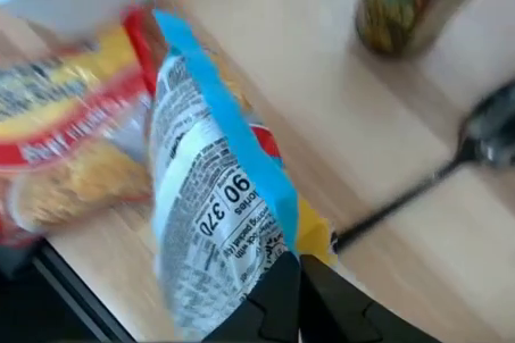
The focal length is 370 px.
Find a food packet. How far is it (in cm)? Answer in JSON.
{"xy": [39, 119], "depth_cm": 20.4}
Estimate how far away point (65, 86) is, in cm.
20.7
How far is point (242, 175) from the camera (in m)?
0.113
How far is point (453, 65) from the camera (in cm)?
20.7
